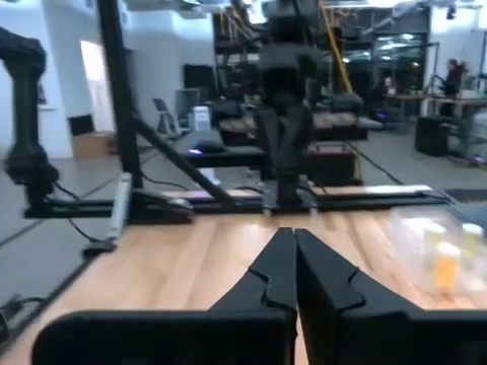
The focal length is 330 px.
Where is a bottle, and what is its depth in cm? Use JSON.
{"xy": [448, 252], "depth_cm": 45.0}
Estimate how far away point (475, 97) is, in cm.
424.3
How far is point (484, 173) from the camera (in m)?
3.838
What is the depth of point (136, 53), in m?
4.934
